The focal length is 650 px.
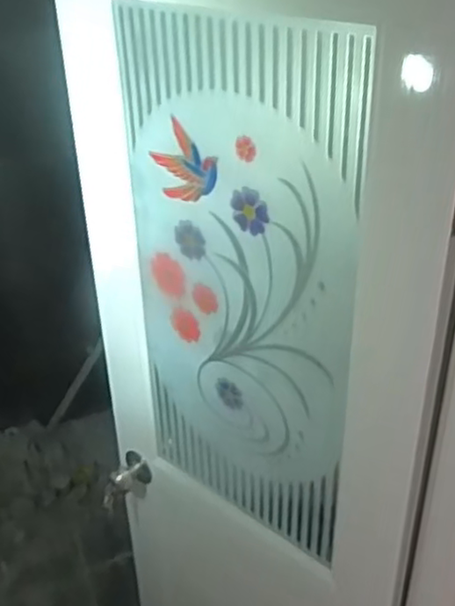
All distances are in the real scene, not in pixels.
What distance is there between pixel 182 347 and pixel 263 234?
0.966 feet

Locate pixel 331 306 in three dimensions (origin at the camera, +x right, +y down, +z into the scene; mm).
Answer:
(129, 4, 795)

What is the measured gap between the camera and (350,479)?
903mm

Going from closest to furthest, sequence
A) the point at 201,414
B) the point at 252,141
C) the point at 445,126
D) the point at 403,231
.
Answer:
the point at 445,126
the point at 403,231
the point at 252,141
the point at 201,414

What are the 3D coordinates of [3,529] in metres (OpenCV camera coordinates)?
(-0.753, 0.765, 2.284)

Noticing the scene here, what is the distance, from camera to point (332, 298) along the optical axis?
31.03 inches

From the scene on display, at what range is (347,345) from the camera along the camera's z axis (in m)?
0.798

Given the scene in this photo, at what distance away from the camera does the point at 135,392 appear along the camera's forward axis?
3.928 ft

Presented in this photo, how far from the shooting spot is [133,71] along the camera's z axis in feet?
2.847

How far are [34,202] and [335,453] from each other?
5.979ft

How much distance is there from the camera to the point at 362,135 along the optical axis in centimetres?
67.3

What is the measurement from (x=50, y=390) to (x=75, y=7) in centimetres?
197.3

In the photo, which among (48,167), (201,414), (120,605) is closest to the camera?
(201,414)

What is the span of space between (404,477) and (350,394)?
13.0cm

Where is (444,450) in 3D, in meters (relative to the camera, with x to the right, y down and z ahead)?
(0.266, 0.181, 0.785)

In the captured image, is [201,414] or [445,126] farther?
[201,414]

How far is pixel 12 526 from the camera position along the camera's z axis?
2274 mm

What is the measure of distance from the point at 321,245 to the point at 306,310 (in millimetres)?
99

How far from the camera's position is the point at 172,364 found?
3.585 ft

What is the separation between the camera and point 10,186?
2.365m

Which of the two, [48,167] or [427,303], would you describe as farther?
[48,167]

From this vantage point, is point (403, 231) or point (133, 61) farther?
point (133, 61)

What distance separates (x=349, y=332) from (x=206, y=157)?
288 millimetres
